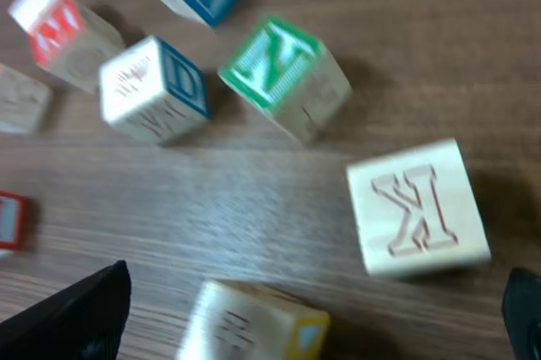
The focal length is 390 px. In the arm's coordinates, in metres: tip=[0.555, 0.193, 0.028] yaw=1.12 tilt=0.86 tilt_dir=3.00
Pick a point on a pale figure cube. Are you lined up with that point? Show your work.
Pale figure cube: at (418, 216)
Spot straight below the gripper: (353, 289)
Gap right in the picture: about 0.025 m
Gap up in the picture: about 0.015 m
Picture right, in the arm's axes = (cos(yaw), sin(yaw)) = (cos(1.12), sin(1.12)) = (0.436, 0.900)
Picture up, in the arm's axes = (-sin(yaw), cos(yaw)) = (-0.900, 0.436)
Move = gap right * picture right + gap up * picture up = 0.025 * (0.436, 0.900) + 0.015 * (-0.900, 0.436) = (-0.003, 0.029) m
Goal = tip + move = (0.555, 0.193) + (-0.003, 0.029) = (0.552, 0.222) m
Length of the move = sqrt((-0.003)^2 + 0.029^2) = 0.029 m
Lined up (within 0.02 m)? 0.029 >= 0.02, so no
